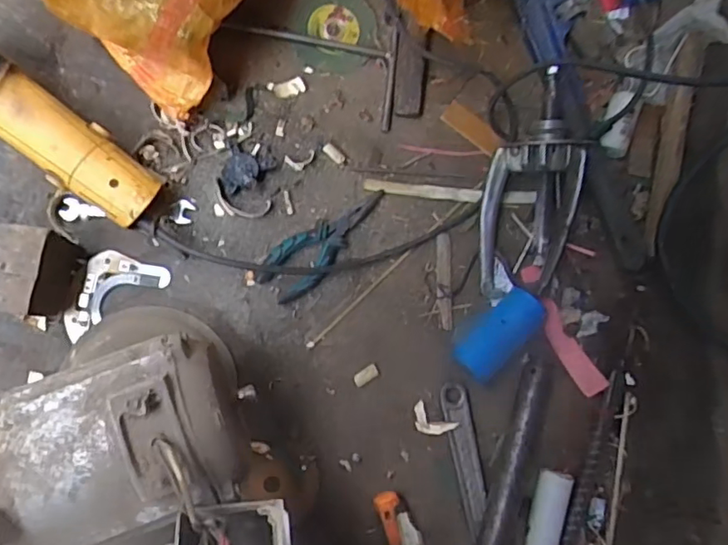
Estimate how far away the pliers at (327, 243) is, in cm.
60.7
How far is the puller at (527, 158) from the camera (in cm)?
60.8
